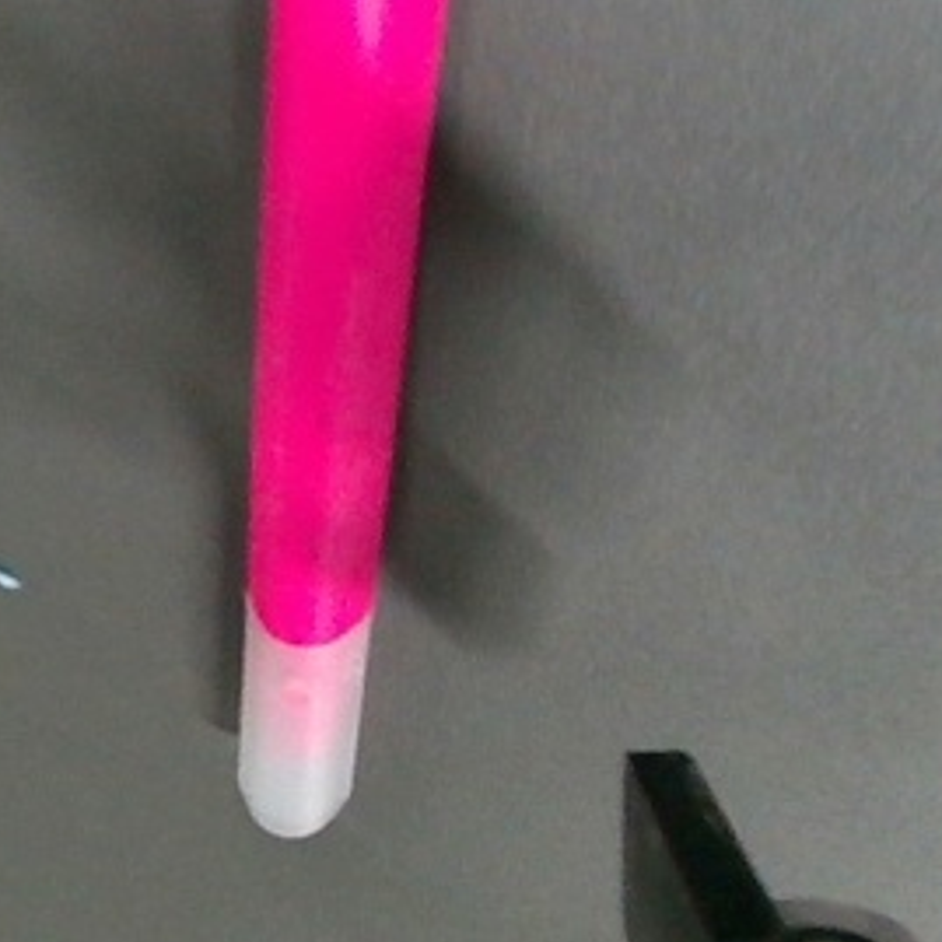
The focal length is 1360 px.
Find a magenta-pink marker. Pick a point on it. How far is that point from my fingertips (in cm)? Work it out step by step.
Where the fingertips would meet: pixel (261, 853), depth ≈ 16.4 cm
Magenta-pink marker: pixel (355, 257), depth ≈ 12.8 cm
Forward = object depth − fingertip depth = 12.8 − 16.4 = -3.6 cm
Right of the fingertips ≈ 1.1 cm
Down from the fingertips ≈ -7.0 cm
Straight-line distance = √(forward² + right² + down²) = √((-3.6)² + 1.1² + (-7.0)²) = 7.9 cm
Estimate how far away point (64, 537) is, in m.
0.169
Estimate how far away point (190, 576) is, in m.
0.170
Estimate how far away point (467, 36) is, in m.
0.128
